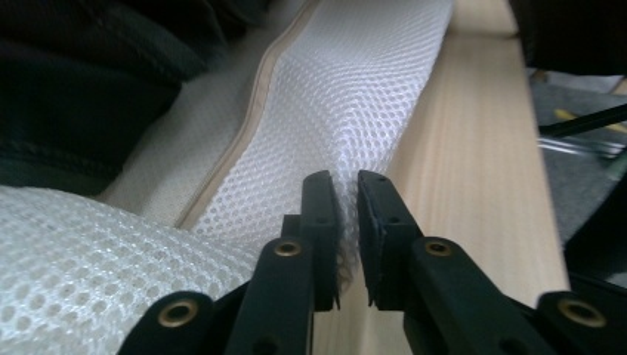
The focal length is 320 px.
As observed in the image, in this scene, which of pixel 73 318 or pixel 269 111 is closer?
pixel 73 318

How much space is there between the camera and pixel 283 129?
0.473 ft

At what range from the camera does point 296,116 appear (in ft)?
0.474

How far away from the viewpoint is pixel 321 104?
0.453 feet

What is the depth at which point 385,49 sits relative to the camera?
0.174m

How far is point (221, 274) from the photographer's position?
8.9cm

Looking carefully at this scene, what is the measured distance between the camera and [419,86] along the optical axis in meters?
0.157

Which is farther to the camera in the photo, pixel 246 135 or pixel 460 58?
pixel 460 58

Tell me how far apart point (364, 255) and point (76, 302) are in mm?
75

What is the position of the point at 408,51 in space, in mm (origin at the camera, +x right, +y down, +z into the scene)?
(52, -69, 174)

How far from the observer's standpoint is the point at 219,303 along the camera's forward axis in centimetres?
6.2

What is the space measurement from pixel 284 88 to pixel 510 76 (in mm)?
159

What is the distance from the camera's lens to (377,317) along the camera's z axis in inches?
3.85

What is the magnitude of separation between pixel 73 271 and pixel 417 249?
0.287 ft

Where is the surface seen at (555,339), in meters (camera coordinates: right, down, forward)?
(0.040, 0.027, 0.053)

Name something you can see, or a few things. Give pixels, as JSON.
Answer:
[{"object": "mesh bag", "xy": [355, 96]}]

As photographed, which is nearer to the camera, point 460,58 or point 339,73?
point 339,73
